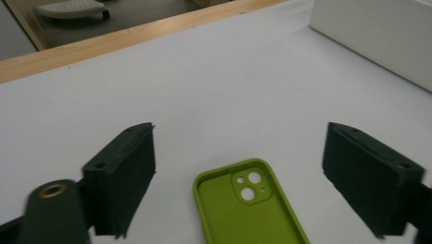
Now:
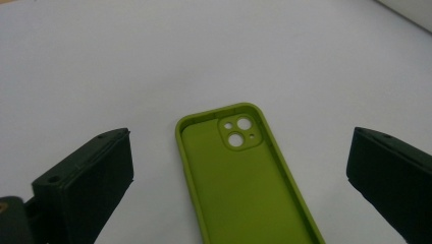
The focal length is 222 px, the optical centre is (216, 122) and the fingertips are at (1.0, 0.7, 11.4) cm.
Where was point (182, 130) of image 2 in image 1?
[199, 185]
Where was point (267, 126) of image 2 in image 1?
[276, 180]
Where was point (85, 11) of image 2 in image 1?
[110, 75]
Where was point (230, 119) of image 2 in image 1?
[242, 173]
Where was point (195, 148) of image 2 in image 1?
[211, 203]
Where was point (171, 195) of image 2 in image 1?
out of view
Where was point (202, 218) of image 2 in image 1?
out of view
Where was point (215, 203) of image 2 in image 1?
out of view
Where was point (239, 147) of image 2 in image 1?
[251, 201]
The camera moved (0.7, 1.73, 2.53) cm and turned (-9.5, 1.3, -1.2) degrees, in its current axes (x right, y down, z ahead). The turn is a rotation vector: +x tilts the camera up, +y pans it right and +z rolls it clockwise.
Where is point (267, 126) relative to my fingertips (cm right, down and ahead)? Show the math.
Same point in image 1: (276, 180)
Lens distortion: small
Without the rotation = (276, 180) rotated by (9.5, -1.3, 1.2) degrees = (268, 143)
Disparity in y = 143 - 126 = 17 px
Pixels from centre = 143 - 122 = 21 px
Depth = (focal length * move down - pixels from centre * move ahead) / disparity = (222 * 1.73 - 21 * 2.53) / 17 = (384.06 - 53.13) / 17 = 330.93 / 17 = 19.5 cm
Right of the camera = (x - centre x) * depth / focal length = (267 - 216) * 19.5 / 222 = 4.5 cm
Down from the camera = (y - centre y) * depth / focal length = (126 - 122) * 19.5 / 222 = 0.4 cm
Offset = (right, down, depth) - fingertips = (4.5, 0.4, 19.5) - (1.0, 0.7, 11.4) = (3.5, -0.3, 8.1) cm
Would closing now pinch that exact spot? no
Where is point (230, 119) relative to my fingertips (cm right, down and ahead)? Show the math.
Same point in image 1: (242, 173)
Lens distortion: small
Without the rotation = (242, 173) rotated by (9.5, -1.3, 1.2) degrees = (236, 136)
Disparity in y = 136 - 119 = 17 px
Pixels from centre = 136 - 122 = 14 px
Depth = (focal length * move down - pixels from centre * move ahead) / disparity = (222 * 1.73 - 14 * 2.53) / 17 = (384.06 - 35.42) / 17 = 348.64 / 17 = 20.5 cm
Right of the camera = (x - centre x) * depth / focal length = (230 - 216) * 20.5 / 222 = 1.3 cm
Down from the camera = (y - centre y) * depth / focal length = (119 - 122) * 20.5 / 222 = -0.3 cm
Offset = (right, down, depth) - fingertips = (1.3, -0.3, 20.5) - (1.0, 0.7, 11.4) = (0.3, -1.0, 9.1) cm
Would closing now pinch that exact spot? no
